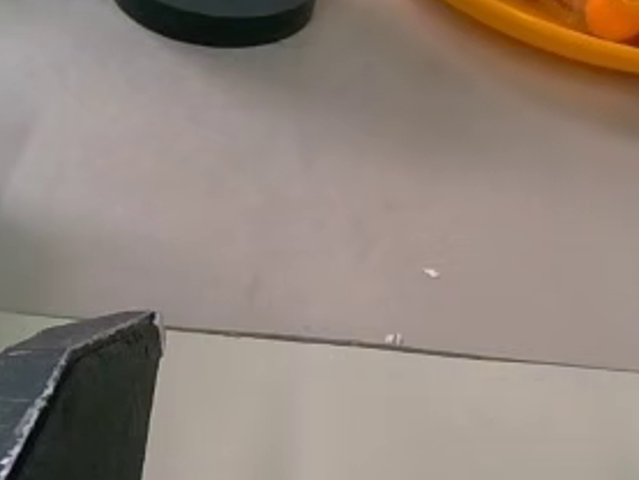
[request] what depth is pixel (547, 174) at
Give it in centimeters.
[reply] Approximately 27.5 centimeters.
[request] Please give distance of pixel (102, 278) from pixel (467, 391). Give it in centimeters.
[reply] Around 9.0 centimeters.
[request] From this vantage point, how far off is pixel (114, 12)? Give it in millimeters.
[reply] It's about 296 millimeters away.
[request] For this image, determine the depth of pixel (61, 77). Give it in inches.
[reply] Maybe 10.6 inches.
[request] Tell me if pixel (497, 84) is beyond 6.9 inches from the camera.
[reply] Yes.
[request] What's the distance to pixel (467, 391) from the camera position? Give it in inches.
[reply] It's 8.3 inches away.
